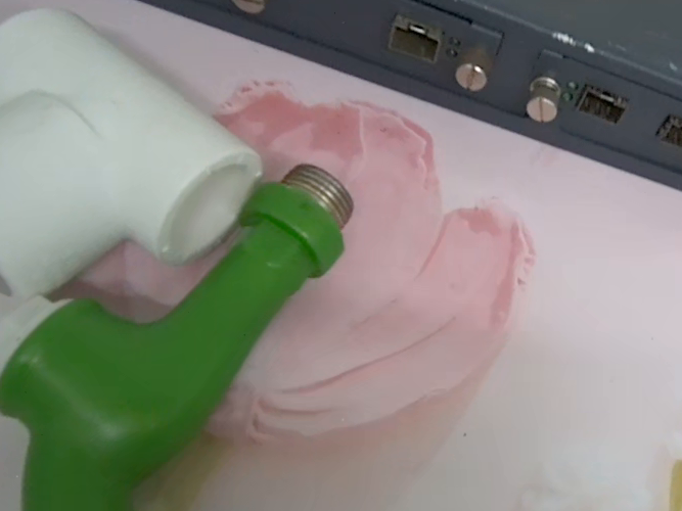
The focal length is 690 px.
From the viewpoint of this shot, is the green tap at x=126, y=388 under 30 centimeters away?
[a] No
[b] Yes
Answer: [b] Yes
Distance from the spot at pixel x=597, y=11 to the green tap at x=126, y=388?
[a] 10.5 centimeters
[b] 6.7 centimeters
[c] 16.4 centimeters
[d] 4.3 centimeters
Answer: [c] 16.4 centimeters
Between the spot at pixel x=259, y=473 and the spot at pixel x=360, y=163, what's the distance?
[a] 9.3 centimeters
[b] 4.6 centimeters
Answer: [a] 9.3 centimeters
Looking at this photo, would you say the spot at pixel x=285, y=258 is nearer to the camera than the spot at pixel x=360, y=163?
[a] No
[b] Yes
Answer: [b] Yes
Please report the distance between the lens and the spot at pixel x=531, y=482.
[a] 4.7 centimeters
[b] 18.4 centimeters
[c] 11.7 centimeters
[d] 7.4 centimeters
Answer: [b] 18.4 centimeters
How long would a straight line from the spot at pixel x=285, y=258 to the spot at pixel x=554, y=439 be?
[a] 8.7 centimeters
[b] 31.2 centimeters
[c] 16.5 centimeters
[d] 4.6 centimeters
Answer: [a] 8.7 centimeters
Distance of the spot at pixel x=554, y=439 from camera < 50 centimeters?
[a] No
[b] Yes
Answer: [b] Yes
